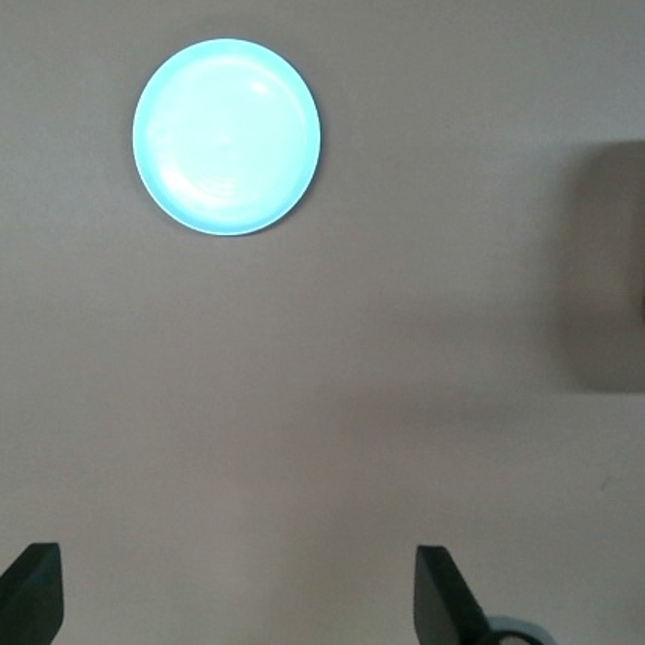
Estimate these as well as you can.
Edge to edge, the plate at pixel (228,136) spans 18cm.
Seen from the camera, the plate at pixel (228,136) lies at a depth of 60cm.
